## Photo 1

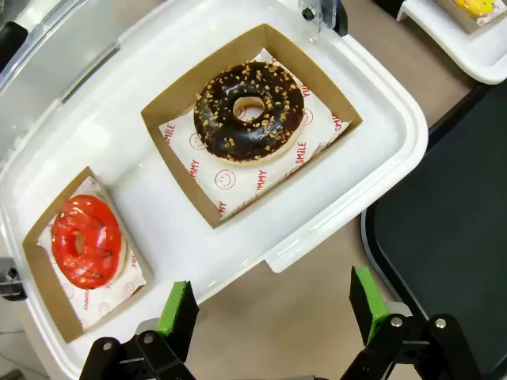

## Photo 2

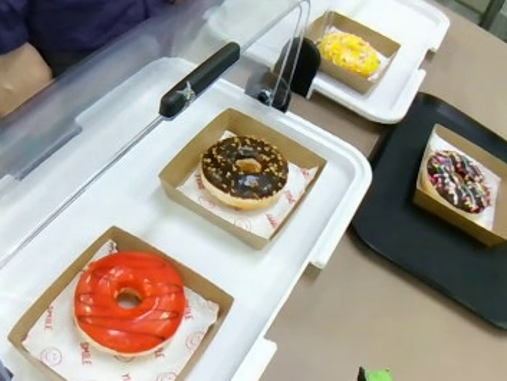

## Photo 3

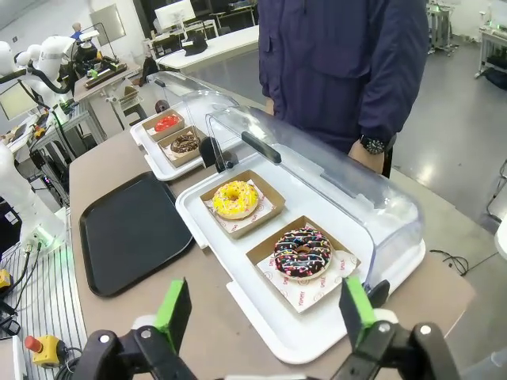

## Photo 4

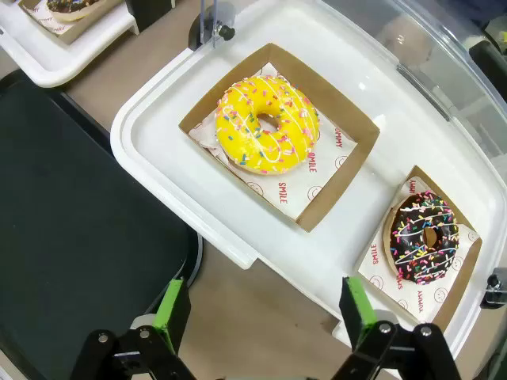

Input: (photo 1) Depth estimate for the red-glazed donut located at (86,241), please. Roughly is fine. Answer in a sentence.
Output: I'd say 0.23 meters.
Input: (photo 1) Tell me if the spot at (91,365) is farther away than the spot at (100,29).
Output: No.
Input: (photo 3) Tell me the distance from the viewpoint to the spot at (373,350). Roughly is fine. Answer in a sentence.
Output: I'd say 0.08 meters.
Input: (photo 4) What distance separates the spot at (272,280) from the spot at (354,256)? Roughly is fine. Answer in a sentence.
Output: I'd say 0.08 meters.
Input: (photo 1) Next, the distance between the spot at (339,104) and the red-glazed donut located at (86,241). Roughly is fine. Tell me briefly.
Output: Roughly 0.25 meters.
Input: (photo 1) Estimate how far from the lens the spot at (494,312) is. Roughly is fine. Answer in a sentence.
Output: It's 0.20 meters away.
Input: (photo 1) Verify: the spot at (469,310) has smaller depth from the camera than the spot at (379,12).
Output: Yes.
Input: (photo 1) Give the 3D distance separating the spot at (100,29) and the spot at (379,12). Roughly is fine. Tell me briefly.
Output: About 0.31 meters apart.
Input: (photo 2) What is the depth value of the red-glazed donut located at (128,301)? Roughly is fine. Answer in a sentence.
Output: It's 0.42 meters away.
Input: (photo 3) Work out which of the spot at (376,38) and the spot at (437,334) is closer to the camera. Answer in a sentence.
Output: That would be the spot at (437,334).
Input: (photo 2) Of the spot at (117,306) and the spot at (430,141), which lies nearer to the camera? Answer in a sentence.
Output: The spot at (117,306) sits closer.
